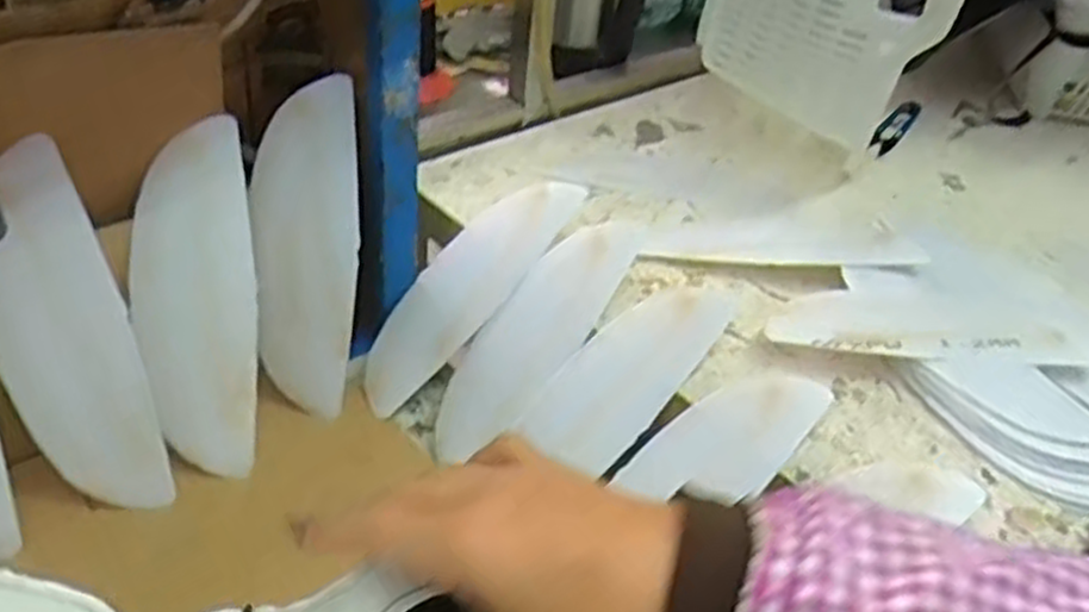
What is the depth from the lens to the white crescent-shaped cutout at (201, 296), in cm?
59.3
